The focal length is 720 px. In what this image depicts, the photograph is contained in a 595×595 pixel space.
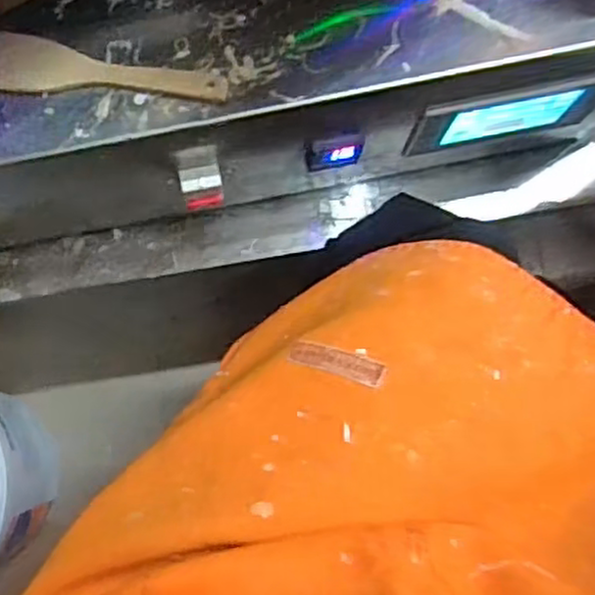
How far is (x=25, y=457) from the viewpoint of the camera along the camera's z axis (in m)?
0.843

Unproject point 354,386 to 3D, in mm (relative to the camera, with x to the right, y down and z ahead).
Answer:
(37, 62, 506)

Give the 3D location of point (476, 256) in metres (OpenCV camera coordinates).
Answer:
(0.127, -0.028, 0.567)

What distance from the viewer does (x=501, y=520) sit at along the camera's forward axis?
53.7cm

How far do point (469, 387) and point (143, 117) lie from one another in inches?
12.85

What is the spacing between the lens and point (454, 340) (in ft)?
1.762

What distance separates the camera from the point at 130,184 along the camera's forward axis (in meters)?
0.779

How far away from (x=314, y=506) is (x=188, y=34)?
1.297 ft

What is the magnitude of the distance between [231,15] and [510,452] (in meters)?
0.408

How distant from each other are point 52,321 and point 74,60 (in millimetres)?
530

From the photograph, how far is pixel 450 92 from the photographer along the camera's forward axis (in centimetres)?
64.8

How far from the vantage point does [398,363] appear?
51.7cm

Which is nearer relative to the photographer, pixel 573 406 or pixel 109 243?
pixel 573 406

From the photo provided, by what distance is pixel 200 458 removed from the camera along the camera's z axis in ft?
1.596

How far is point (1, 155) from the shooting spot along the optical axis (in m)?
0.568

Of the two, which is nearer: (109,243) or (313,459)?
(313,459)

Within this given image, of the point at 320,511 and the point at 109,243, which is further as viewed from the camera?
the point at 109,243

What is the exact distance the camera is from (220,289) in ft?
3.587

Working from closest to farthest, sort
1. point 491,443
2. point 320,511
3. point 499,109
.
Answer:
point 320,511
point 491,443
point 499,109

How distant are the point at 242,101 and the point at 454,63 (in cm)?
16.8

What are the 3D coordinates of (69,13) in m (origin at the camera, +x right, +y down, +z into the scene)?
(-0.192, -0.236, 0.600)

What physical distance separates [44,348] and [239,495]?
2.192 ft

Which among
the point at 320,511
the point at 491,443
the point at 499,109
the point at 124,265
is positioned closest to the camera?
the point at 320,511
